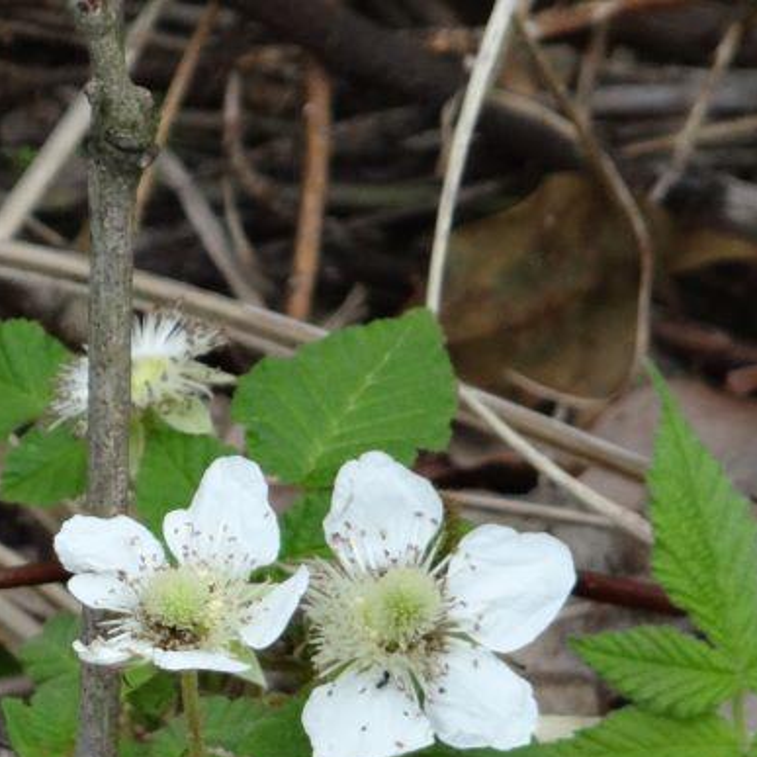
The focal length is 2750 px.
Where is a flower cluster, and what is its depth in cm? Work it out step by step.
Pixel: (353, 605)
Edge pixels: (55, 550), (529, 642)
Size in pixels = sqrt((529 - 55)^2 + (642 - 550)^2) = 483 px
Physical size ≈ 6.0 cm
Depth = focal length * physical size / size in pixels = 2750 * 6.0 / 483 = 34.2 cm
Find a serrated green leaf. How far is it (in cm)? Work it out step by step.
Pixel: (703, 534)
Edge pixels: (658, 384), (740, 660)
Size in pixels = sqrt((740 - 658)^2 + (660 - 384)^2) = 288 px
Physical size ≈ 3.9 cm
Depth = focal length * physical size / size in pixels = 2750 * 3.9 / 288 = 37.2 cm
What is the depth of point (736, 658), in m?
0.37
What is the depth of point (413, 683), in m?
0.34
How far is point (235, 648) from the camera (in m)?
0.34
